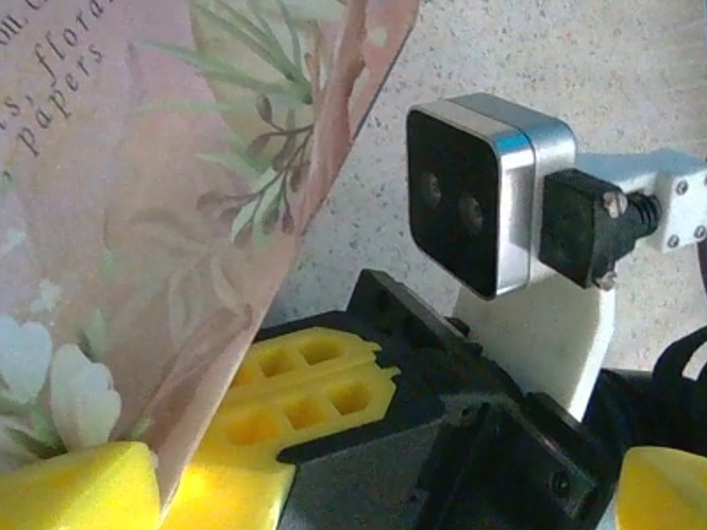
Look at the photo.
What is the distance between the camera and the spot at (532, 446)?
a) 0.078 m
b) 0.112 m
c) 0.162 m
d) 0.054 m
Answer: c
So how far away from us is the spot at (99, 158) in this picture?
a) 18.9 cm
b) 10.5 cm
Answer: b
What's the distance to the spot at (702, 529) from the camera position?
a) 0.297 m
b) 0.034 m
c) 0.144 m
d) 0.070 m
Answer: d
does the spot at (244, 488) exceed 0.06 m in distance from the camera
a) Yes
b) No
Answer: a
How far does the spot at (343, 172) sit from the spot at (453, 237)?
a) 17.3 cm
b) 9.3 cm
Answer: b
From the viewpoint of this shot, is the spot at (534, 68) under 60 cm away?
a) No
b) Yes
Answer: b
